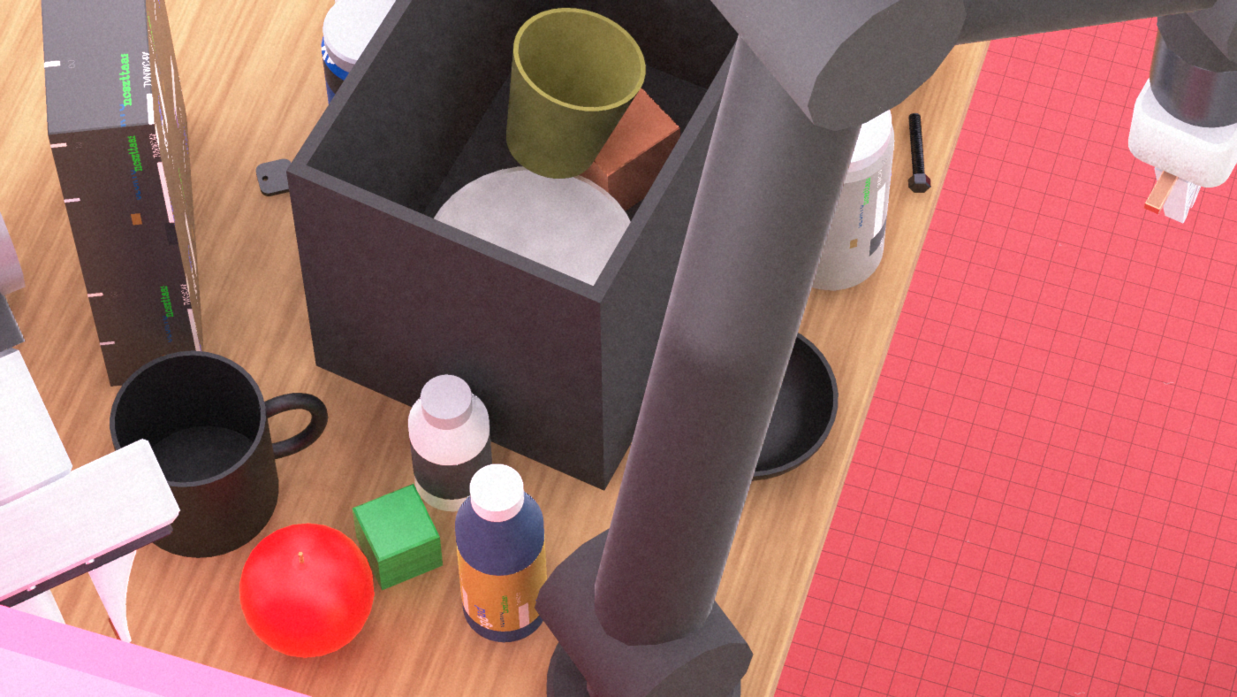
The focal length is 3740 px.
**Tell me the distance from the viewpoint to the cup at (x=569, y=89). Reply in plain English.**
Looks like 233 centimetres.

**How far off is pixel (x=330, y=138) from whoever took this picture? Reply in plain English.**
Pixel (x=330, y=138) sits about 215 centimetres away.

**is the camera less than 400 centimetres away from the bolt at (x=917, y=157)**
yes

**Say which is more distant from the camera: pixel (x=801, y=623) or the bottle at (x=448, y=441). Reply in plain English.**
Pixel (x=801, y=623) is further.

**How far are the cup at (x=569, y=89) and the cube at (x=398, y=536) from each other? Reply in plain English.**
Looks like 31 centimetres.

